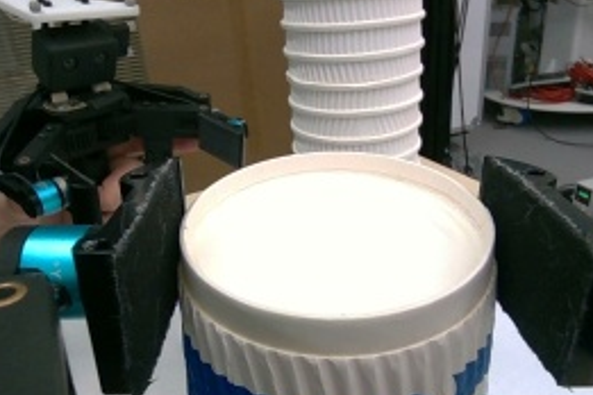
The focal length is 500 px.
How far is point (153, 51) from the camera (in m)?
1.794
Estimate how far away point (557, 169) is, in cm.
226.5
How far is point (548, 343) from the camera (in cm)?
8.5
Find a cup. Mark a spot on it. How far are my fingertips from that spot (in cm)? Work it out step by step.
Where the fingertips would meet: at (332, 257), depth ~ 11.2 cm
Cup: at (339, 332), depth ~ 7.4 cm
Forward = object depth - fingertip depth = 7.4 - 11.2 = -3.8 cm
Right of the fingertips ~ -0.2 cm
Down from the fingertips ~ 0.9 cm
Distance = sqrt(forward**2 + right**2 + down**2) = sqrt((-3.8)**2 + (-0.2)**2 + 0.9**2) = 3.9 cm
